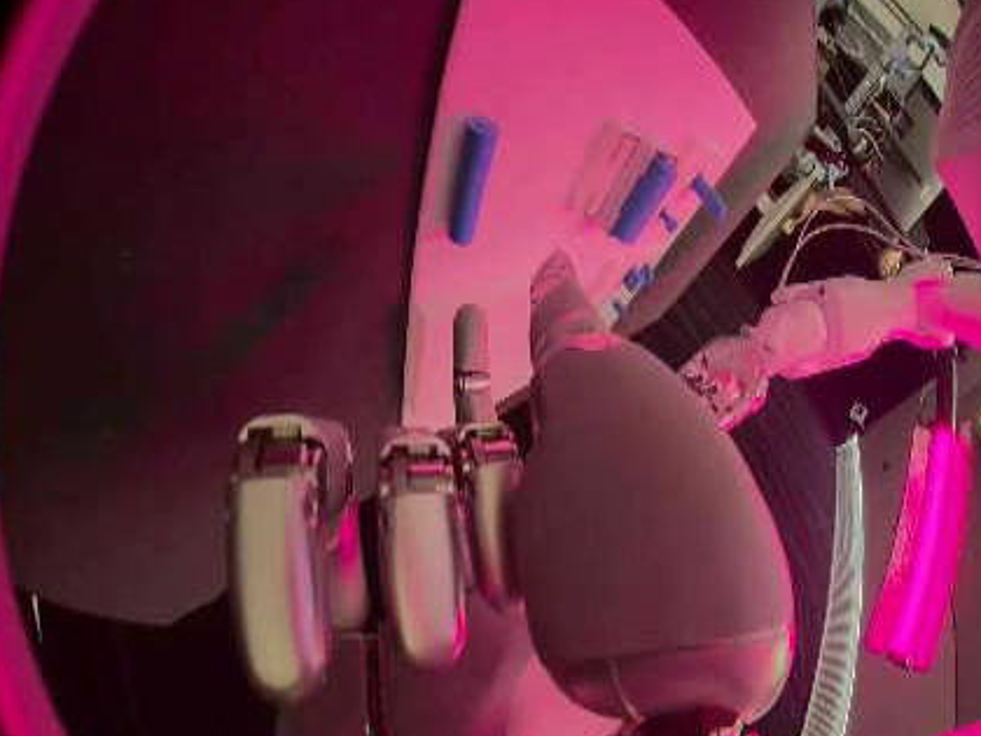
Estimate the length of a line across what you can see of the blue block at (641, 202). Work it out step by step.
Physical size ≈ 6.4 cm
Edge pixels: (617, 239), (671, 157)
Apparent size = sqrt((671 - 617)^2 + (239 - 157)^2) = 98 px
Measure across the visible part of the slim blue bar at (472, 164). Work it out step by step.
Physical size ≈ 5.0 cm
Edge pixels: (457, 244), (482, 118)
Apparent size = sqrt((482 - 457)^2 + (244 - 118)^2) = 128 px
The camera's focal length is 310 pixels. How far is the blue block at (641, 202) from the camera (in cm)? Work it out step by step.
Distance = focal length * physical size / apparent size = 310 * 6.4 / 98 = 20.2 cm
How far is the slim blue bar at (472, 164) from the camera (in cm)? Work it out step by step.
Distance = focal length * physical size / apparent size = 310 * 5.0 / 128 = 12.1 cm
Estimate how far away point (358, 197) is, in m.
0.108
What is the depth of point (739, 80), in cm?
18.7
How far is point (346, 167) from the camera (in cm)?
9.5
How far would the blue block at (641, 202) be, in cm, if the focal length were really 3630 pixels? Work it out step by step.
Distance = focal length * physical size / apparent size = 3630 * 6.4 / 98 = 237.1 cm
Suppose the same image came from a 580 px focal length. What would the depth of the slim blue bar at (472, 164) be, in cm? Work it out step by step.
Distance = focal length * physical size / apparent size = 580 * 5.0 / 128 = 22.7 cm
